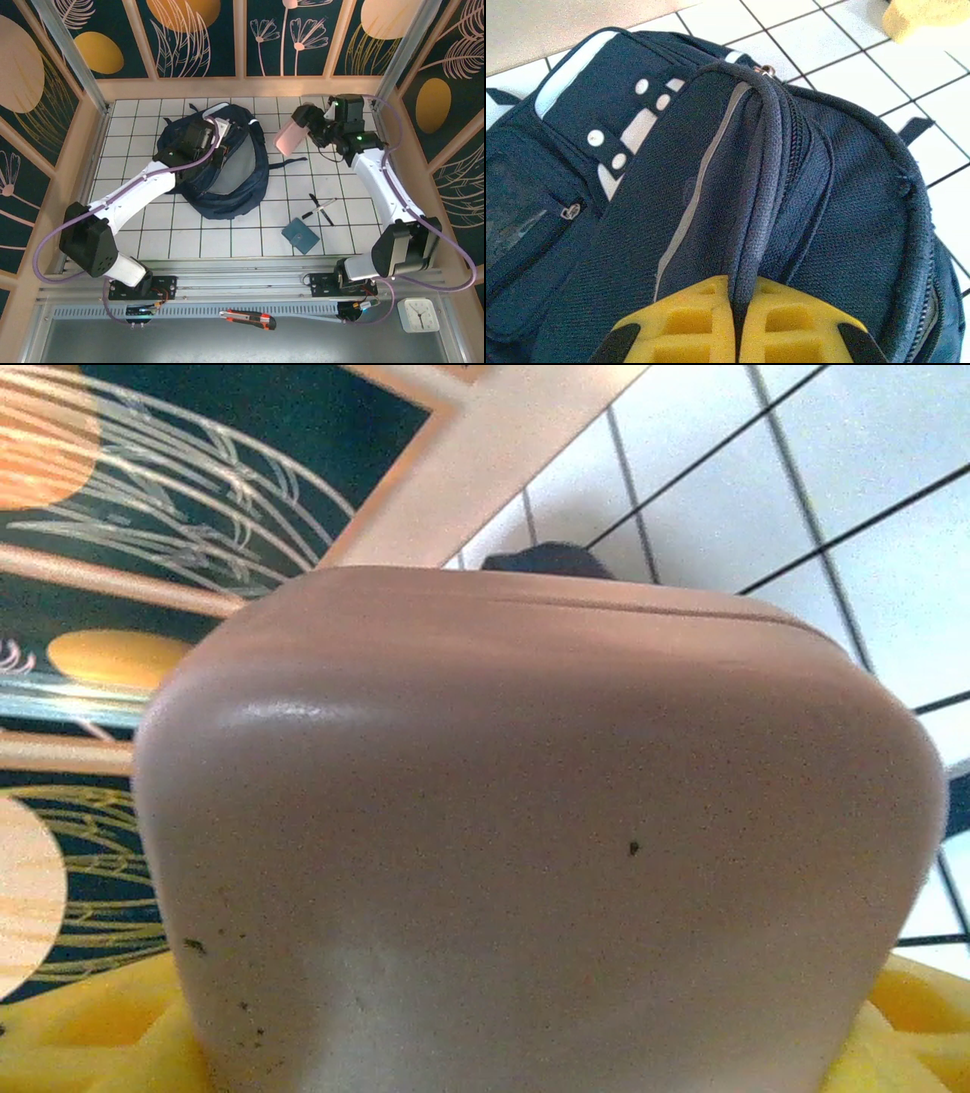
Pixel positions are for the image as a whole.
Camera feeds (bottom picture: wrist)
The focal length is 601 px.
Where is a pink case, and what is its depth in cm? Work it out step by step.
Pixel: (531, 851)
Edges: (141, 829), (940, 829)
Apparent size = 940 - 141 = 799 px
Actual size: about 6.8 cm
Distance from the camera = focal length * actual size / apparent size = 601 * 6.8 / 799 = 5.1 cm
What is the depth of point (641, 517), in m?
0.420
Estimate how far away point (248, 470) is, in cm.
47.5
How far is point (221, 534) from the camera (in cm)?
54.0
